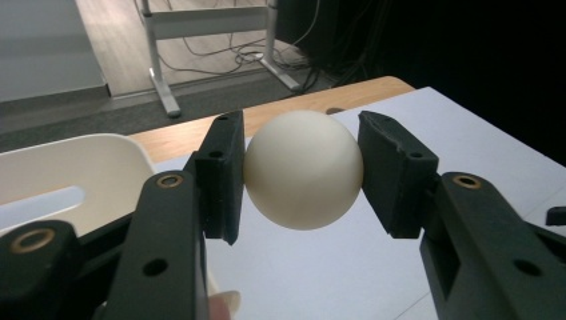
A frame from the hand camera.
Let me know whether the spot at [135, 74] is farther from the camera than 3 meters.
1) Yes 2) No
Answer: 2)
The spot at [190, 39] or the spot at [220, 90]: which one is farther away from the camera?
1) the spot at [220, 90] 2) the spot at [190, 39]
Answer: 2)
If you measured straight from the spot at [220, 90] to the spot at [190, 39] with a ruler, what would you get?
1) 1.26 meters 2) 1.94 meters 3) 0.82 meters 4) 2.99 meters
Answer: 3)
So how far away from us is the spot at [98, 39] in this picture?
1) 2.18 meters 2) 1.37 meters 3) 3.47 meters
Answer: 1)
Is the spot at [238, 43] further back in the scene than the spot at [285, 95]?
1) Yes 2) No
Answer: 1)
How far is the spot at [291, 38] from where the picture was taken?
1) 2.06 meters 2) 0.95 meters
Answer: 1)
Determine the distance from the spot at [135, 74] to the spot at [285, 95].
1) 0.49 meters 2) 0.98 meters 3) 0.69 meters
Answer: 2)
